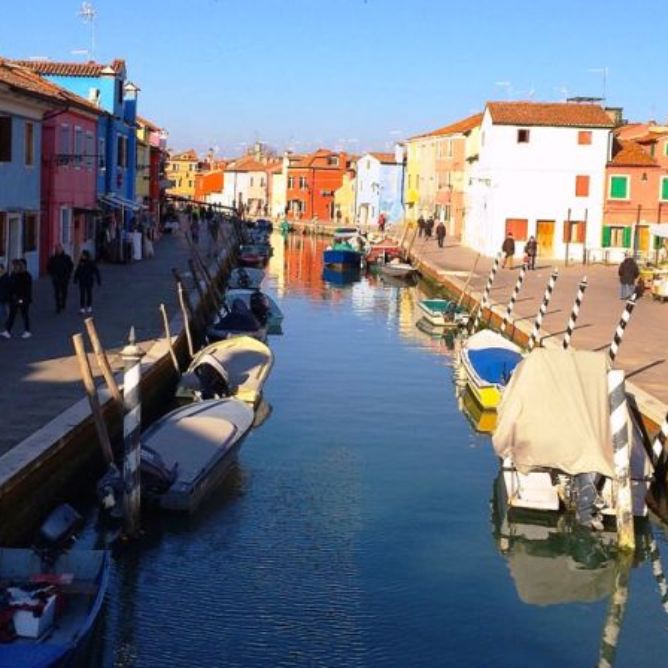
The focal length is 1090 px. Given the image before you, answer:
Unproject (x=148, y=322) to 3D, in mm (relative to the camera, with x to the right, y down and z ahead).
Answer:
(-4032, -244, 23677)

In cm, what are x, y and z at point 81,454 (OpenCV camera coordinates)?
(-317, 150, 1372)

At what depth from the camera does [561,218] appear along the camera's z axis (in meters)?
50.4

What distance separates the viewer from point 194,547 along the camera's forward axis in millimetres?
12359

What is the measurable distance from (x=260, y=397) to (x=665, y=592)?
9847 millimetres

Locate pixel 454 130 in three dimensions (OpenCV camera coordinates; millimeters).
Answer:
(7212, -12222, 65265)

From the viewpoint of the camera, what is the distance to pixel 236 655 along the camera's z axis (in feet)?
31.7

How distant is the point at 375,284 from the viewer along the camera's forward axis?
48.0 m

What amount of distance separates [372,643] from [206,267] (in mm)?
30156

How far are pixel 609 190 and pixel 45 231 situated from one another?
28023mm

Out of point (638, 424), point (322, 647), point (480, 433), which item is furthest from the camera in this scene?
point (480, 433)

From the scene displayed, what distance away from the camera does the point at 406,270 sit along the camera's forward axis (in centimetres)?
4805

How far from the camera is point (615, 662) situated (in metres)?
10.1

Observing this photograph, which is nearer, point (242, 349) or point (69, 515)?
point (69, 515)

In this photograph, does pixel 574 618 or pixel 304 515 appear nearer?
pixel 574 618

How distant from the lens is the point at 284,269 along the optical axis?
55.3 meters

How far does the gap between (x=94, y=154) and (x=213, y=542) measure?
94.5ft

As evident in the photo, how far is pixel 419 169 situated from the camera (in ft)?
253

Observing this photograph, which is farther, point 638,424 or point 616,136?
point 616,136

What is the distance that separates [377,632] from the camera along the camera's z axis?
10.3 metres

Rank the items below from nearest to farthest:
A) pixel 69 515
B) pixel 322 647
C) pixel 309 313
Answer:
pixel 322 647, pixel 69 515, pixel 309 313

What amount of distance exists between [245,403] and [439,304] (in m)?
16.3

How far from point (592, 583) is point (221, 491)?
16.4 feet
